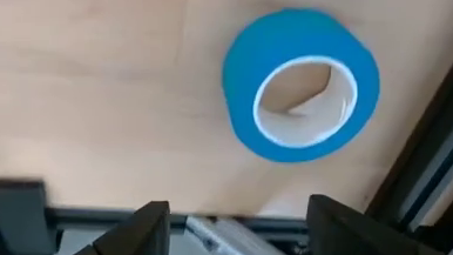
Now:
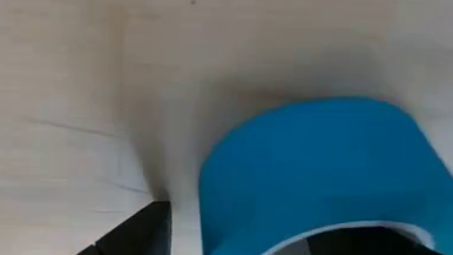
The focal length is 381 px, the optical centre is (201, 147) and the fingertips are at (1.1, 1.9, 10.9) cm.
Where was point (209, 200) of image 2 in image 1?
[228, 73]
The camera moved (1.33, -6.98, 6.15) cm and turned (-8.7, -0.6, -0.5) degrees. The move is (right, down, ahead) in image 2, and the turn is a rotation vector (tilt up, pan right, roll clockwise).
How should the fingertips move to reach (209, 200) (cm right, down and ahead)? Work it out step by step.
Same point in image 1: (228, 73)
Lens distortion: small
Without the rotation = (228, 73) rotated by (8.7, 0.6, 0.5) degrees = (234, 11)
Shift in y = 11 - 200 = -189 px
Pixels from centre = 11 - 147 = -136 px
Depth = (focal length × move down - pixels from centre × move ahead) / shift = (381 × (-6.98) - (-136) × 6.15) / (-189) = (-2659.38 - (-836.4)) / (-189) = -1822.98 / (-189) = 9.6 cm
Right of the camera = (x - centre x) × depth / focal length = (209 - 201) × 9.6 / 381 = 0.2 cm
Down from the camera = (y - centre y) × depth / focal length = (200 - 147) × 9.6 / 381 = 1.3 cm
Offset = (right, down, depth) - fingertips = (0.2, 1.3, 9.6) - (1.1, 1.9, 10.9) = (-0.9, -0.6, -1.3) cm
Would the fingertips close on that exact spot? yes
